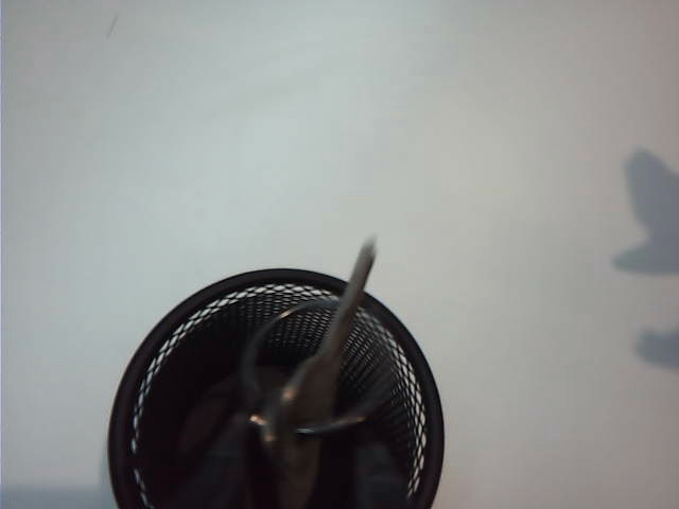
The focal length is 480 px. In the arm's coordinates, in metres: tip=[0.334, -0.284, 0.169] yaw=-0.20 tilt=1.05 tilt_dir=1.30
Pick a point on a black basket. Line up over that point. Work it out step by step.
Black basket: at (192, 349)
Going straight down, the gripper lands at: (282, 501)
Error right in the picture ≈ -0.034 m
Error up in the picture ≈ 0.036 m
Picture right, in the arm's axes = (cos(yaw), sin(yaw)) = (cos(-0.20), sin(-0.20)) = (0.980, -0.199)
Picture up, in the arm's axes = (-sin(yaw), cos(yaw)) = (0.199, 0.980)
Move = error right × picture right + error up × picture up = -0.034 × (0.980, -0.199) + 0.036 × (0.199, 0.980) = (-0.026, 0.042) m
Target = tip + move = (0.334, -0.284) + (-0.026, 0.042) = (0.308, -0.242) m
Length of the move = √((-0.026)² + 0.042²) = 0.049 m
Lined up to begin with (within 0.02 m)? 0.049 ≥ 0.02, so no
